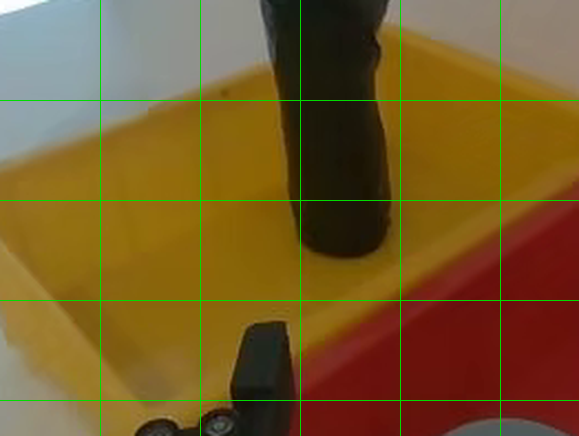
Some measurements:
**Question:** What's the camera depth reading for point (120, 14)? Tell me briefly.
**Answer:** 27.8in, roughly.

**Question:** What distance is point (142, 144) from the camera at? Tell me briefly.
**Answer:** The depth is 16.4in.

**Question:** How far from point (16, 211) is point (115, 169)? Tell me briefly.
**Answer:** Around 1.8in, point to point.

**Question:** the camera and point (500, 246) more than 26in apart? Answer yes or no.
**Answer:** No.

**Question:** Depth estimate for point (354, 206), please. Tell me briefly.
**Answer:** 15.7in, roughly.

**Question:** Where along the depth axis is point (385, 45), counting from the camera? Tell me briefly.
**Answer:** That's 18.2in.

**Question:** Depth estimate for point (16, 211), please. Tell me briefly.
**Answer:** Point (16, 211) sits about 15.3in away.

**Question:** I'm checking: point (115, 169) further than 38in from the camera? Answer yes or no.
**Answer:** No.

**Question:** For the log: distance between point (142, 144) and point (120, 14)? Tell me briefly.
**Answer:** The distance is about 12.8in.

